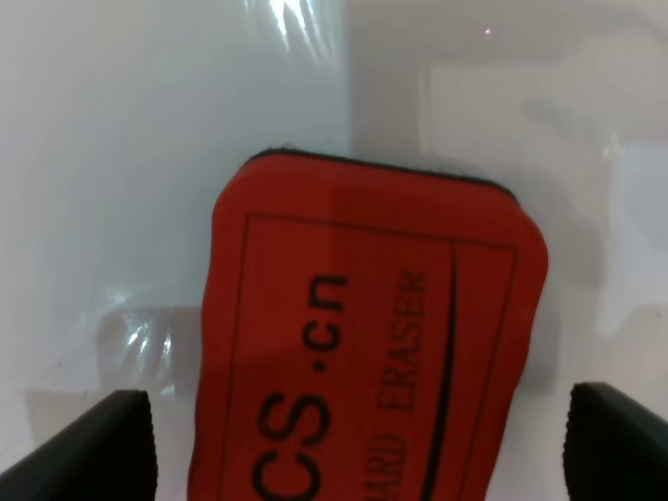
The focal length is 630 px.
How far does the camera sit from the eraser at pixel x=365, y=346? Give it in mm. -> 112
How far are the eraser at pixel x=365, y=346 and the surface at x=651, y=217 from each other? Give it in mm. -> 61
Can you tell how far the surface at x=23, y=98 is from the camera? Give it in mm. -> 114
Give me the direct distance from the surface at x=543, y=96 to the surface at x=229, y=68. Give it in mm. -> 57
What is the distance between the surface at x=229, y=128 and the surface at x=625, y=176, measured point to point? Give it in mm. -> 75
